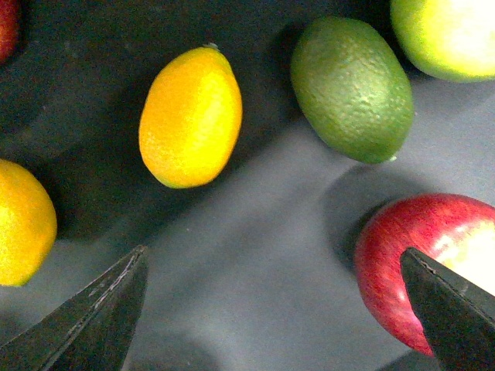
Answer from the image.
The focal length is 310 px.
Is there more horizontal room between the red apple and the right edge of the photo than between it and the left edge?
no

Tapping the yellow fruit at <23, 224> on its right side as the camera sees it: will that move the yellow fruit at <23, 224> away from the lemon?
yes

If a banner gradually covered the image from the bottom up, which of the lemon or the red apple would be hidden first?
the red apple

To get rid of the yellow fruit at <23, 224> with a single half-width crop, which side should I cut away, left or right?
left

After a 90-degree clockwise rotation of the image, is the lemon positioned above or below the red apple?
above

With pixel rows counted downward from the top edge, which has the smaller row number, the red apple or the lemon?
the lemon

